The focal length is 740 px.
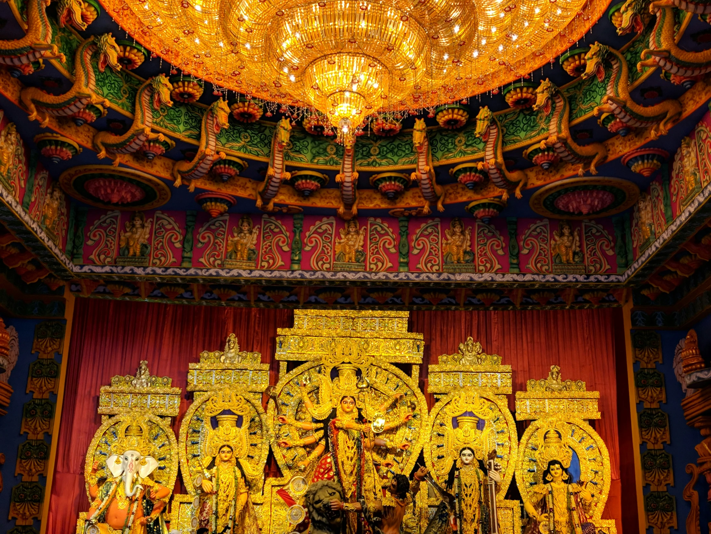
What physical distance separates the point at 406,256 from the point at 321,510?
390cm

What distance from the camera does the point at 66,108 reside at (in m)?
8.27

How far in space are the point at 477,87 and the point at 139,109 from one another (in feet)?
13.5

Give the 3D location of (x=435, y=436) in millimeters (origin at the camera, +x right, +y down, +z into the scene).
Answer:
(1135, 2412, 10523)

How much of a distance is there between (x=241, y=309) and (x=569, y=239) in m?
4.96

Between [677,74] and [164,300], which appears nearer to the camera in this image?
[677,74]

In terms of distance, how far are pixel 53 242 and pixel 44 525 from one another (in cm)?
367

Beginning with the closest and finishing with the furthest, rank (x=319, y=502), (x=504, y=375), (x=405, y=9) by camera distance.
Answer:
(x=405, y=9) → (x=319, y=502) → (x=504, y=375)

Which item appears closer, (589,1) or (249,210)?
(589,1)

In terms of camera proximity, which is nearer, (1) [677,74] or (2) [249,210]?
(1) [677,74]

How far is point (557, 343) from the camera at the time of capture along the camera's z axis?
10.9 m

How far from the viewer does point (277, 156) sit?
9.97m

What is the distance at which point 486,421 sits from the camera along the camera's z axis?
1059 cm

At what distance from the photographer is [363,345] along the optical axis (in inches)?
430

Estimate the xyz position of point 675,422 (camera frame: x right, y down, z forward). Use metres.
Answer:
(4.26, 2.07, 9.88)

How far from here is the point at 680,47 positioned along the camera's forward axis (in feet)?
23.7

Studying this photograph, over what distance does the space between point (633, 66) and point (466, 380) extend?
4879mm

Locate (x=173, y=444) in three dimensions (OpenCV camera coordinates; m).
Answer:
(-2.54, 2.49, 10.38)

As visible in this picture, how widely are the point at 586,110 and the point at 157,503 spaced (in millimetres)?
7463

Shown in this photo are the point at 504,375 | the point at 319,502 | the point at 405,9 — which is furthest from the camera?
the point at 504,375

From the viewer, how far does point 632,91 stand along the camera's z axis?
26.8 feet

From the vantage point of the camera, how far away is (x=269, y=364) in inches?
428

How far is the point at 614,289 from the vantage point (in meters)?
10.5
